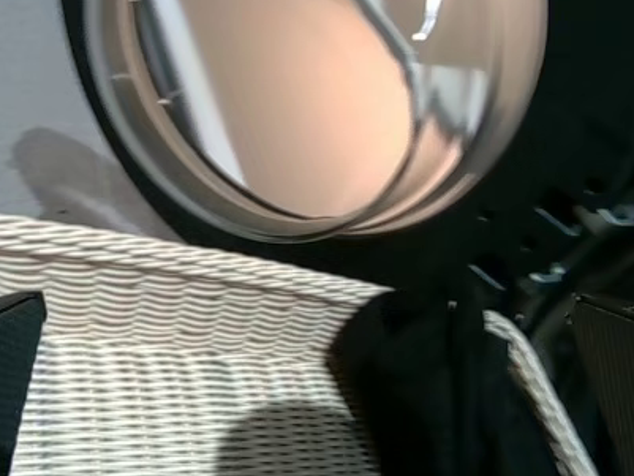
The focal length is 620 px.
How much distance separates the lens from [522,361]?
17.07 inches

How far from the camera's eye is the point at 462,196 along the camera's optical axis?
41.3 cm

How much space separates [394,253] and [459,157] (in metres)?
0.10

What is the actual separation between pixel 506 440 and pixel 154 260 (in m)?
0.24

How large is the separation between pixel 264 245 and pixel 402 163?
12.2 cm

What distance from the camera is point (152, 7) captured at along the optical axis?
430 millimetres

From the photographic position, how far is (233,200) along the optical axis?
0.47 metres

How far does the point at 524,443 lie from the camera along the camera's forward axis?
1.303 feet

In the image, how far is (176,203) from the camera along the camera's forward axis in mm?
492

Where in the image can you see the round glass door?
[321, 41]

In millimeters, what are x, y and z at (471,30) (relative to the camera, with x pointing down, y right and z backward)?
(-109, 81, -341)

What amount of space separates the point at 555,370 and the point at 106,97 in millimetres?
382

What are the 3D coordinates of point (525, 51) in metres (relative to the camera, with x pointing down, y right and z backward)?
(-0.100, 0.111, -0.350)

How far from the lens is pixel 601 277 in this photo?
426 mm

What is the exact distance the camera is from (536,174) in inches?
15.26
